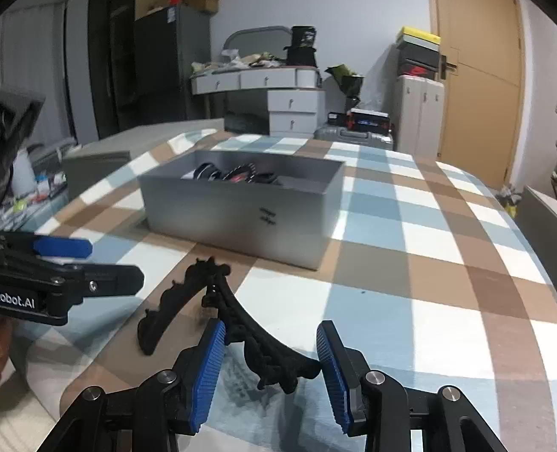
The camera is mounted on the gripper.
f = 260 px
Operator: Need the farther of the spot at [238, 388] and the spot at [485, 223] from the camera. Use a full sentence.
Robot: Of the pair the spot at [238, 388] and the spot at [485, 223], the one farther out is the spot at [485, 223].
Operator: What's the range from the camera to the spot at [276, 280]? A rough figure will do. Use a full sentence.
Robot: The camera sees the spot at [276, 280] at a depth of 195mm.
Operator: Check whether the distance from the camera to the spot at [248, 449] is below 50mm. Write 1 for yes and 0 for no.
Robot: 0
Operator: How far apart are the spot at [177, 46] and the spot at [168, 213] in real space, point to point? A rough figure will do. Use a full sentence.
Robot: The Euclidean distance from the spot at [177, 46] to the spot at [168, 213] measures 2053mm.
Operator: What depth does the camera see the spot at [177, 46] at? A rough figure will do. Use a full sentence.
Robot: The camera is separated from the spot at [177, 46] by 1576mm.
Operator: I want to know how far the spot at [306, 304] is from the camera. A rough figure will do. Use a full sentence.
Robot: The spot at [306, 304] is at a depth of 173mm.
